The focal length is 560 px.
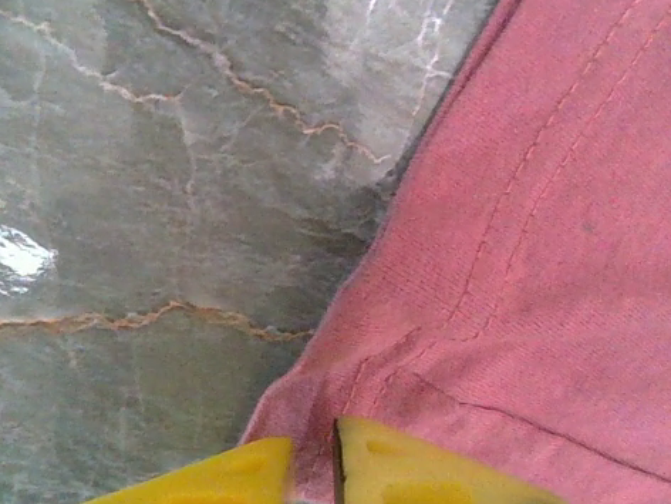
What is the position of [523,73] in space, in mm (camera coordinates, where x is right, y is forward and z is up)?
(28, 86, 27)

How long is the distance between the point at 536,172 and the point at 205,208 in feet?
0.17

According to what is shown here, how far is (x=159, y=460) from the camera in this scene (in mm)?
97

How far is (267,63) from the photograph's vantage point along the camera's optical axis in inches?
3.11

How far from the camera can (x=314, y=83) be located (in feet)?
0.27

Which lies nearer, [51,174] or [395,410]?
[51,174]

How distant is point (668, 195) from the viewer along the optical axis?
0.320 ft

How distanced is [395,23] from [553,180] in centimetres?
3.5

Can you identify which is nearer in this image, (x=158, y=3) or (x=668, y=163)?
(x=158, y=3)

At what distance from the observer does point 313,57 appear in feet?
0.26

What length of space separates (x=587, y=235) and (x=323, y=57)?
0.05 metres

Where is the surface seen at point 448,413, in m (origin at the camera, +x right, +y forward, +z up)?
(0.020, 0.102, -0.029)

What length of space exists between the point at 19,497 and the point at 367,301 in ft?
0.23

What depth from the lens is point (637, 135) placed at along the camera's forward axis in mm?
93

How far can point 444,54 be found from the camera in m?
0.08

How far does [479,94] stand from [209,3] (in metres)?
0.04

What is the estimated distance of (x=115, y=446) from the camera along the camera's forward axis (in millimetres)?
94

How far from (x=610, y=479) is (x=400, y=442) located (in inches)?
2.41

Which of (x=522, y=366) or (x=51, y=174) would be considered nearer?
(x=51, y=174)

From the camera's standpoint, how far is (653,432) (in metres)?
0.12

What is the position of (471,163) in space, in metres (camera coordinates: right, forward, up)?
(0.021, 0.088, 0.014)
